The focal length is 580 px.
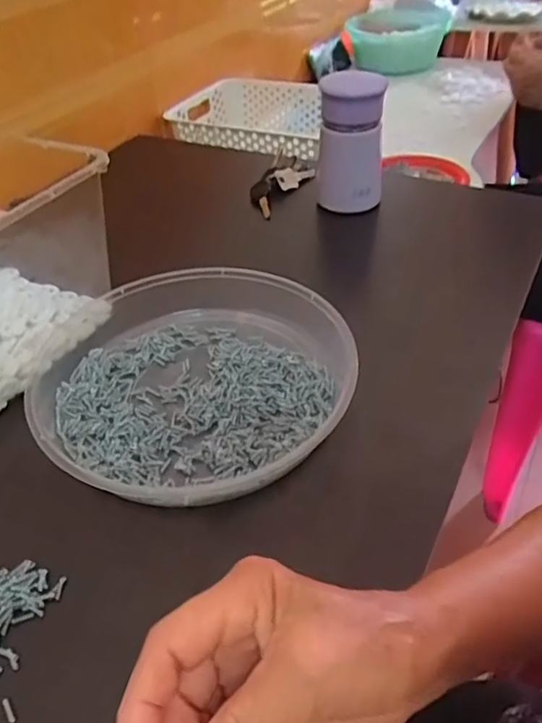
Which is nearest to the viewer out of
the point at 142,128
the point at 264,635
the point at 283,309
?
the point at 264,635

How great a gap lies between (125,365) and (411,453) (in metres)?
0.236

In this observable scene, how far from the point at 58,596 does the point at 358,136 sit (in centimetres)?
51.3

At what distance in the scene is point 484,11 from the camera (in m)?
1.583

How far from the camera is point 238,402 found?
1.399ft

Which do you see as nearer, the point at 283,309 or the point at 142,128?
the point at 283,309

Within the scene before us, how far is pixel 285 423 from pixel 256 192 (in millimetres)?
376

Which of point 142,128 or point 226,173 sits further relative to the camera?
point 142,128

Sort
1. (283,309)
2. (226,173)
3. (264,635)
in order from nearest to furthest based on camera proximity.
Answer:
(264,635)
(283,309)
(226,173)

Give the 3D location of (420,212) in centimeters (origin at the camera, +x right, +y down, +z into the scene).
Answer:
(17.4, -17.4, 67.4)

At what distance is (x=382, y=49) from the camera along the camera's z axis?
4.826ft

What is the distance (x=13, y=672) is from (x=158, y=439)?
16.2 centimetres

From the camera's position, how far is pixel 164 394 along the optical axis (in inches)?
17.58

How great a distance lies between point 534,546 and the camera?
11.70 inches

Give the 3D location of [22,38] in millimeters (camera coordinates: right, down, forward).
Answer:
(-282, -365, 653)

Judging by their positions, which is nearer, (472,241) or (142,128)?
(472,241)

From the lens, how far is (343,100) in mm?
574

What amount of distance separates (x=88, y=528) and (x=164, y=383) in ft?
0.431

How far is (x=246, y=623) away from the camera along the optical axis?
221 millimetres

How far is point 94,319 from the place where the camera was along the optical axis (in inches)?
20.18

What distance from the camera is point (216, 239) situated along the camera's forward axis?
82.0 cm

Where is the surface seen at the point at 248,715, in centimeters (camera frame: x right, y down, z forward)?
(-0.8, 12.4, 20.1)

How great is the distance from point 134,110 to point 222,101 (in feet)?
0.738
